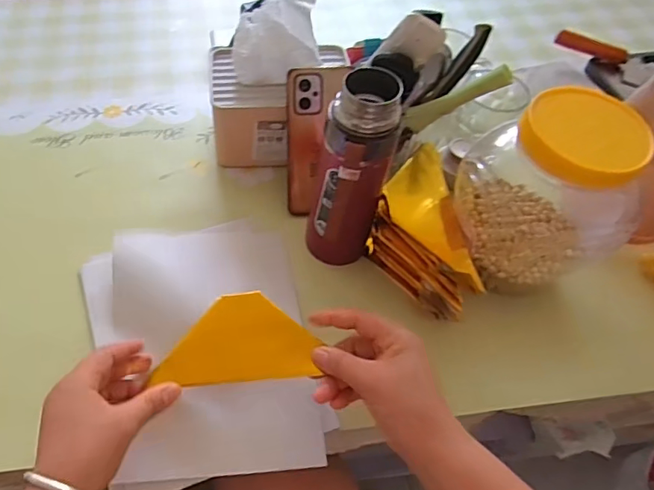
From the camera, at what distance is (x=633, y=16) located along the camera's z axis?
925 mm

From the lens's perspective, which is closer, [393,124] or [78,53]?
[393,124]

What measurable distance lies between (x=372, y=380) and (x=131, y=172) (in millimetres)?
398

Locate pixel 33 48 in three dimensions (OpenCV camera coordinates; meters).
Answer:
(-0.454, -0.304, 0.711)

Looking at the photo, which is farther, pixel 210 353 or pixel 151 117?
pixel 151 117

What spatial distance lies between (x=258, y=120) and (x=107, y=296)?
0.828 ft

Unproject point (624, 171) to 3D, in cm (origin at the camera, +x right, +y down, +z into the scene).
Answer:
(22.1, -5.7, 42.3)

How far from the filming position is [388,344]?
41.5 centimetres

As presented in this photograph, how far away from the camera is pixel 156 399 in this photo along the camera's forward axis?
1.278 ft

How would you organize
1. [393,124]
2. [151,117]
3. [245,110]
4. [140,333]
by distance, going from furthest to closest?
[151,117] → [245,110] → [140,333] → [393,124]

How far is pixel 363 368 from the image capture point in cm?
39.4

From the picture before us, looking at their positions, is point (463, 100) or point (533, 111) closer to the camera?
point (533, 111)

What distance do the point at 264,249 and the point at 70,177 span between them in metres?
0.262

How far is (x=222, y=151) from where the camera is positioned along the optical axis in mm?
602

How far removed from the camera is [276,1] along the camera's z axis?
1.812ft

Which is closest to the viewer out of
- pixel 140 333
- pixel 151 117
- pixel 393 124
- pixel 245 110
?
pixel 393 124

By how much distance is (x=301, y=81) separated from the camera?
1.756ft

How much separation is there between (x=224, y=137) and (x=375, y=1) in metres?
0.478

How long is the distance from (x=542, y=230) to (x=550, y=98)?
0.154m

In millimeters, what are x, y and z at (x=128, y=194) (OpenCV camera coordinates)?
(-246, -62, 594)

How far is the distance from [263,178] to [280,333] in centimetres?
23.8

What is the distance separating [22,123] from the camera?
62.2 centimetres

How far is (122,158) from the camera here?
609 mm
